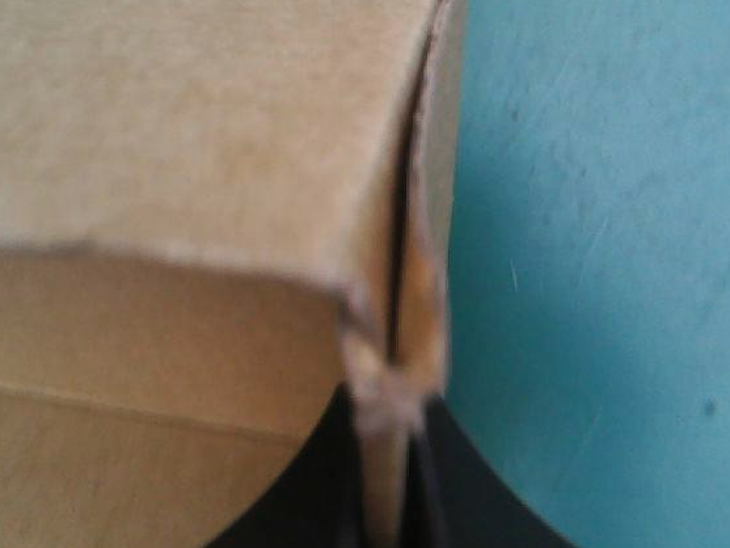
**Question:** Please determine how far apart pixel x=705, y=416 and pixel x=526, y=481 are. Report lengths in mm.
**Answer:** 64 millimeters.

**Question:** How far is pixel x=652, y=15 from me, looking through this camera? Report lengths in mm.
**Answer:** 217 millimeters.

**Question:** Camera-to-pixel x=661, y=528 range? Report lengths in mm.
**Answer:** 218 millimeters.

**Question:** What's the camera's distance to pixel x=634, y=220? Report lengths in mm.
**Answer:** 220 millimeters.

